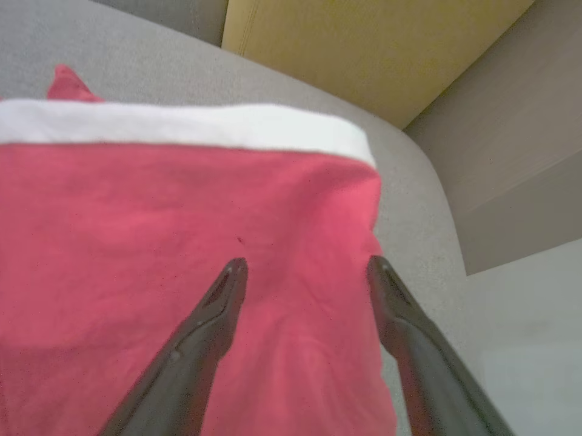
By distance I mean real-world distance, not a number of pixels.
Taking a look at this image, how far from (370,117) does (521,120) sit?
0.175 meters

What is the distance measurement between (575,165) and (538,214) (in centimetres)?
9.2

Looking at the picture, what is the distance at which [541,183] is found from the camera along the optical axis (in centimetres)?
31.7

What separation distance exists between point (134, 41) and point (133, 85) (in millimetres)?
66

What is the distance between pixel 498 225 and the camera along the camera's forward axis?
0.391m

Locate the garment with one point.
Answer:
(125, 260)

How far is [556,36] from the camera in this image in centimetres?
31.2

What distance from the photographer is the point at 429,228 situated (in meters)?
0.337

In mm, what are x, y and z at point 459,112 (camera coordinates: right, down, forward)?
(233, -146, 412)

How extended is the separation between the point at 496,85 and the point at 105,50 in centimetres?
42.3

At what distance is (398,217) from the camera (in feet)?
1.023

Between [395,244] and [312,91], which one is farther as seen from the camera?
[312,91]

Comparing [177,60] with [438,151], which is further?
[438,151]

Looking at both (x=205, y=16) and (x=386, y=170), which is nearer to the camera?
(x=386, y=170)

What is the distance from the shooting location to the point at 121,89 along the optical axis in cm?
23.4

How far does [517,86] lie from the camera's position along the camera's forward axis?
34.5 cm

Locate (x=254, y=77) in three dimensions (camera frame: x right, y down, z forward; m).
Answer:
(-0.039, -0.149, 0.332)

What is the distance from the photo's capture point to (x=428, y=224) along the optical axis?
33.9 centimetres
